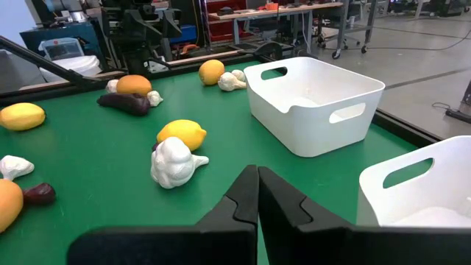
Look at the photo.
Question for the scene: gripper goes 4.5 inches ahead in its facing direction — is the yellow fruit at (184, 129) still beyond it? Reply YES or NO.
Answer: YES.
What left-right shift would put the TCP in line with the garlic bulb at (229, 84)? Roughly is fine.
Answer: Left: 1 inch.
What is the remaining forward travel for the fingers to reach the garlic bulb at (229, 84)? Roughly is fine.
Answer: 18 inches.
Sideways distance, fingertips to the yellow fruit at (184, 129)? Roughly is fine.
Answer: Left: 3 inches.
